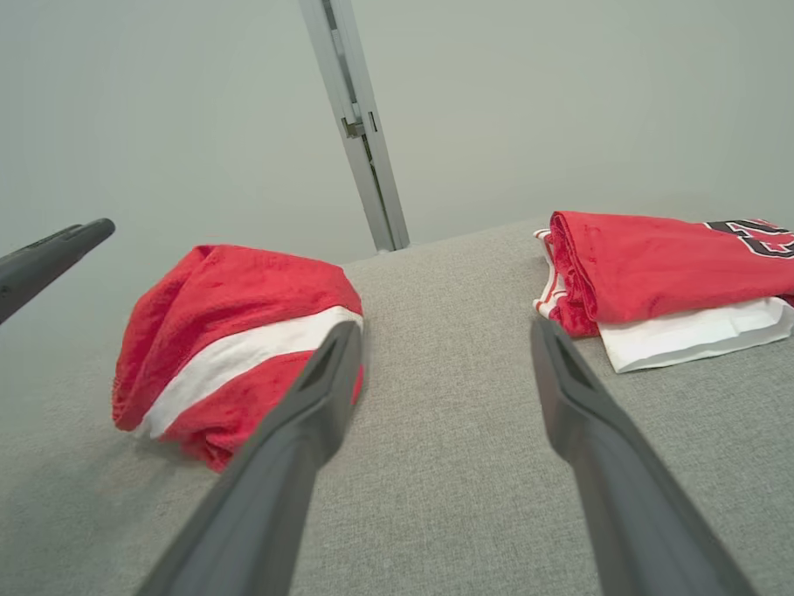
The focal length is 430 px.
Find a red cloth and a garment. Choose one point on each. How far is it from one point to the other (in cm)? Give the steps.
Red cloth: pixel (649, 267), depth ≈ 32.3 cm
Garment: pixel (230, 324), depth ≈ 29.0 cm
Offset in the image plane ≈ 30.3 cm
Depth offset = 32.3 − 29.0 = 3.3 cm
Straight-line distance = √(offset in the image plane² + depth offset²) = √(30.3² + 3.3²) = 30.5 cm
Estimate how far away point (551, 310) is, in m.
0.328
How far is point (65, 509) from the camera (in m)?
0.278
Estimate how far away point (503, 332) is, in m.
0.338
